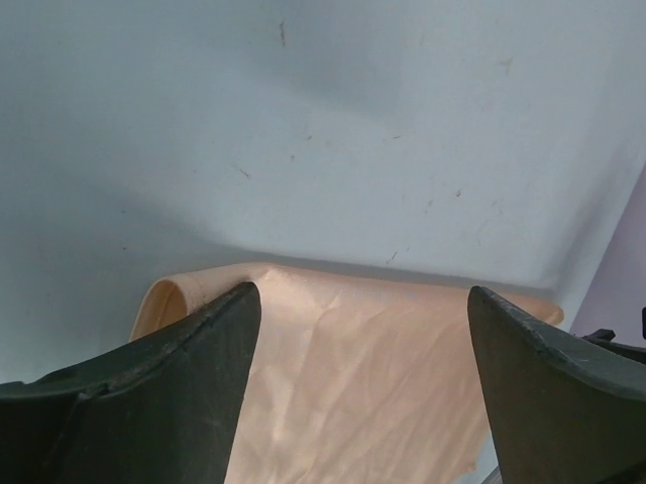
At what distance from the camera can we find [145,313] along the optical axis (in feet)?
0.416

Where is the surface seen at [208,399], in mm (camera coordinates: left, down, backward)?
(28, 40, -111)

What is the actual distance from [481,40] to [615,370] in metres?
0.170

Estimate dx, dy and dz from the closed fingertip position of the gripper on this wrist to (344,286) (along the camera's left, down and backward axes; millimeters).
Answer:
(3, 1, -40)

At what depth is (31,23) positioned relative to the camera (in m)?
0.089

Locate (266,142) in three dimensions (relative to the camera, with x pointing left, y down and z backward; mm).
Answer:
(17, -31, -136)

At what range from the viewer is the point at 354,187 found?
0.564ft

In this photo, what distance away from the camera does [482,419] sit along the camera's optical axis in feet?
1.564

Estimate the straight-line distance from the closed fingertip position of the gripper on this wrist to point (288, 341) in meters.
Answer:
0.046

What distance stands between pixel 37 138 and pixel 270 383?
4.85 inches

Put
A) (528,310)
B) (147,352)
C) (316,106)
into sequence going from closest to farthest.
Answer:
(147,352) < (316,106) < (528,310)

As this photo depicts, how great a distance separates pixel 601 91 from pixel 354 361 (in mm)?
308

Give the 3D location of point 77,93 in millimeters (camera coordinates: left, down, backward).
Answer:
(52, -32, -98)

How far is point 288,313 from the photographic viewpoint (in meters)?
0.171

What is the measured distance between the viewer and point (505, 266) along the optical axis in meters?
0.336

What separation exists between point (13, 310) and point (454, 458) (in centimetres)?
46.9

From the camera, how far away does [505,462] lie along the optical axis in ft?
0.347

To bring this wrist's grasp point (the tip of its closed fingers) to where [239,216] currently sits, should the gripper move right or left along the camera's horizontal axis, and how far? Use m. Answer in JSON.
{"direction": "left", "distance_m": 0.038}

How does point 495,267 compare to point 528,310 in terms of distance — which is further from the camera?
point 528,310

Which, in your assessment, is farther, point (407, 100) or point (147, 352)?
point (407, 100)

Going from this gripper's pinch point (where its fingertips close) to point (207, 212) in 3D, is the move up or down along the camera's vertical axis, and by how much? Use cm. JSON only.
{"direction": "up", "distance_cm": 2.7}

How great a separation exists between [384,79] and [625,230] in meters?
0.720

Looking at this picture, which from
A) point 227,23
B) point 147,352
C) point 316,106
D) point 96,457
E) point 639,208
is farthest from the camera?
point 639,208

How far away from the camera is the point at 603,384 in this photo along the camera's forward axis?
6.4 cm

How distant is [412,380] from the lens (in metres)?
0.286

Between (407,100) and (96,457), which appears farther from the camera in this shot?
(407,100)

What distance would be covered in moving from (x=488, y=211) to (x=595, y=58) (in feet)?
0.509
